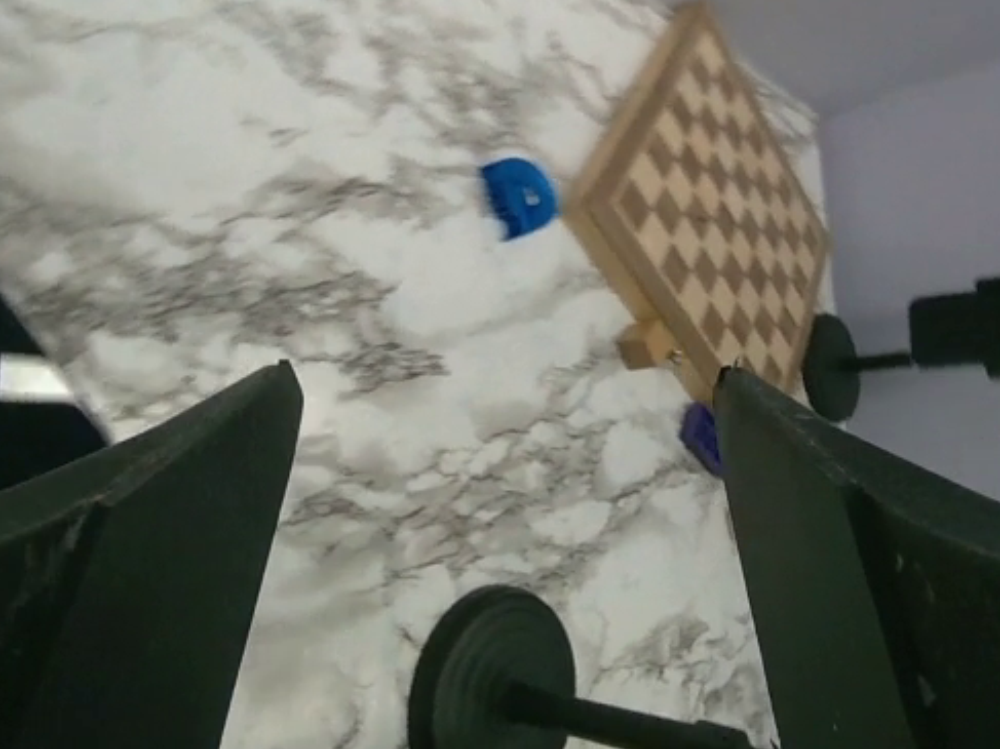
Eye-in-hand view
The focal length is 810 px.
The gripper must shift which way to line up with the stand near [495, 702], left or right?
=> Left
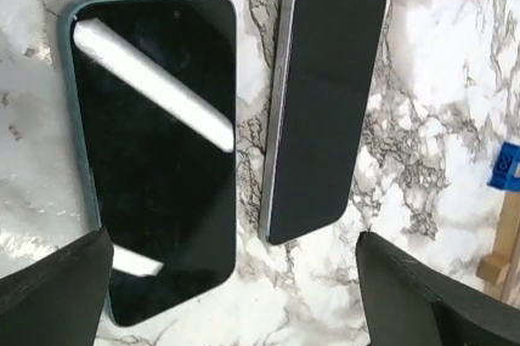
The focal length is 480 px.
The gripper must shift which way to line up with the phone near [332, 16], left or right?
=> Right
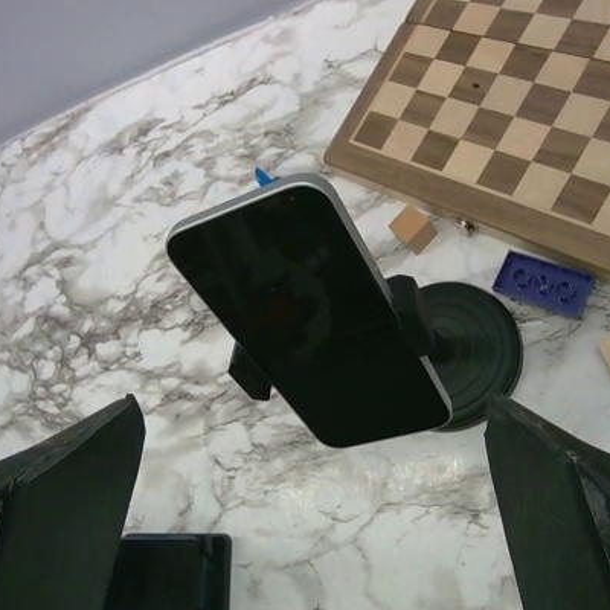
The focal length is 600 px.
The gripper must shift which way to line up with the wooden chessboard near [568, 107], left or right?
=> Right
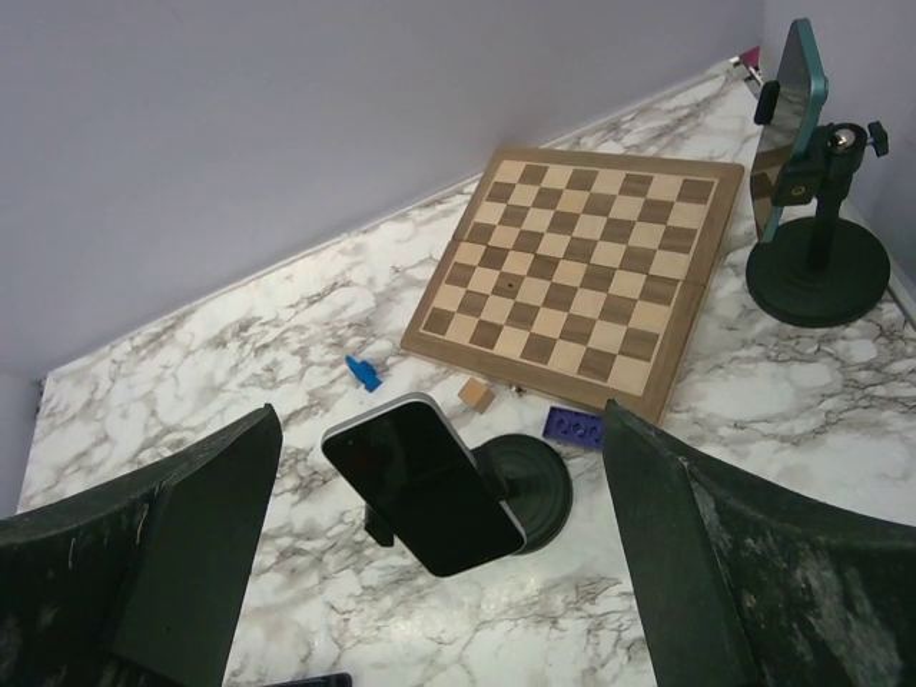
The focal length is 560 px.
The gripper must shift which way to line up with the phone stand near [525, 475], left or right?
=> Right
